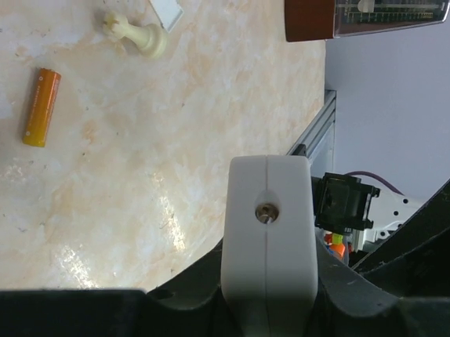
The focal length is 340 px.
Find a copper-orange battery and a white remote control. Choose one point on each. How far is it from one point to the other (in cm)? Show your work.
Copper-orange battery: pixel (41, 106), depth ≈ 18.5 cm
White remote control: pixel (268, 236), depth ≈ 7.8 cm
Offset in the image plane ≈ 13.8 cm
Depth offset = 18.5 - 7.8 = 10.7 cm
Distance = √(offset in the image plane² + depth offset²) = √(13.8² + 10.7²) = 17.5 cm
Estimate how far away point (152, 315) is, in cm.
4.0
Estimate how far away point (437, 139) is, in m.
0.724
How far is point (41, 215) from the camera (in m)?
0.206
